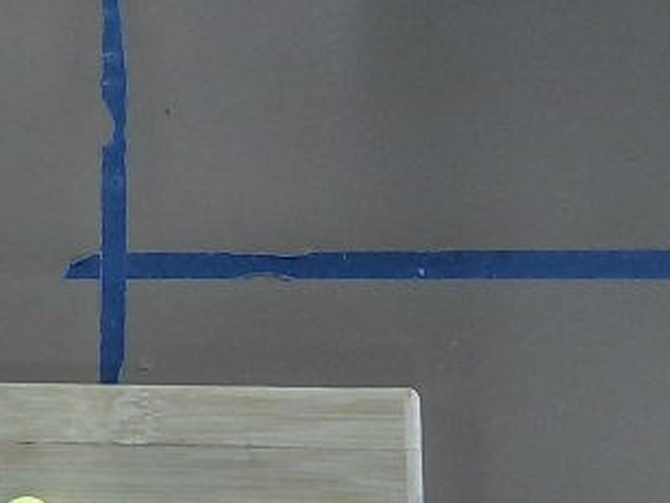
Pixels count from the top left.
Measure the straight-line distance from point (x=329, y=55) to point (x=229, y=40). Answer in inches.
approx 1.5 inches
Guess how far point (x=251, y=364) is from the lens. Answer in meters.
Around 0.368 meters.
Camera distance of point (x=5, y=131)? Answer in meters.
It's roughly 0.378 meters from the lens.
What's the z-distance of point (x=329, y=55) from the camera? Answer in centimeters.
It's roughly 36.5 centimeters from the lens.
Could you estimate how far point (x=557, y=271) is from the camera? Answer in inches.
Roughly 14.1 inches.
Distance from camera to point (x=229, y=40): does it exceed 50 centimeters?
No.
